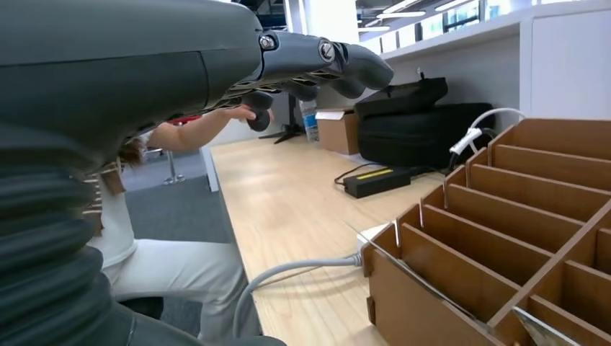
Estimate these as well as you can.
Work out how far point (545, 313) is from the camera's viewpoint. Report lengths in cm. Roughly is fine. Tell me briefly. Around 13 cm.
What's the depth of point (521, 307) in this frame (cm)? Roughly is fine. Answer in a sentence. It's 14 cm away.
